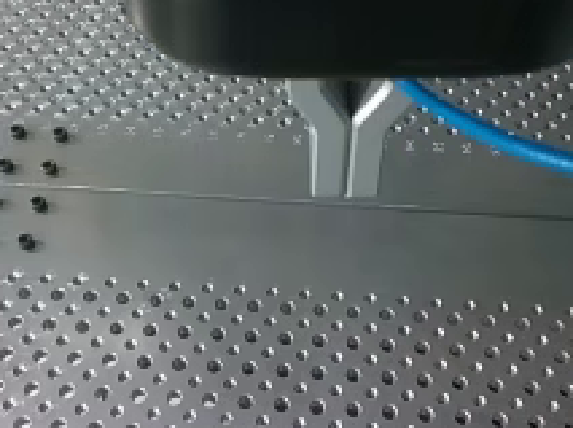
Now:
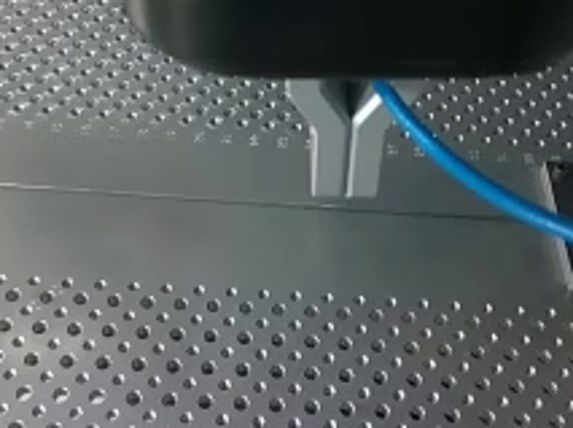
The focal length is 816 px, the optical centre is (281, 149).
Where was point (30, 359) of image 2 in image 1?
[143, 362]
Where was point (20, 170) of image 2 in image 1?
[124, 175]
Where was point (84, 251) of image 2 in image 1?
[190, 255]
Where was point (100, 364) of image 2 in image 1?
[211, 368]
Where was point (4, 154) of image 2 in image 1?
[108, 159]
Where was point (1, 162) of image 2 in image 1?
[105, 167]
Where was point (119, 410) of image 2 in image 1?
[232, 414]
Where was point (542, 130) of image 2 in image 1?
out of view
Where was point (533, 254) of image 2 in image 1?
out of view
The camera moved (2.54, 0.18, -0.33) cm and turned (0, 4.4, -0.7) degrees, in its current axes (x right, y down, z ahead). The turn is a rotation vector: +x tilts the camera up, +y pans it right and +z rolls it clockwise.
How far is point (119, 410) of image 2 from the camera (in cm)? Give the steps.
Match in image 1: (232, 414)
Lens distortion: small
Corrected for the turn = (232, 414) rotated by (0, -4.4, 0.7) degrees = (165, 415)
Shift in x = 165 − 119 = 46 px
Pixels from centre = 165 − 281 = -116 px
Depth = (focal length × move right − pixels from centre × move ahead) / shift = (816 × 2.54 − (-116) × (-0.33)) / 46 = (2072.64 − 38.28) / 46 = 2034.36 / 46 = 44.2 cm
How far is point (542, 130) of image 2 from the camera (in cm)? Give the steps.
Match in image 1: out of view, so can't triangulate
Estimated depth ≈ 61.0 cm
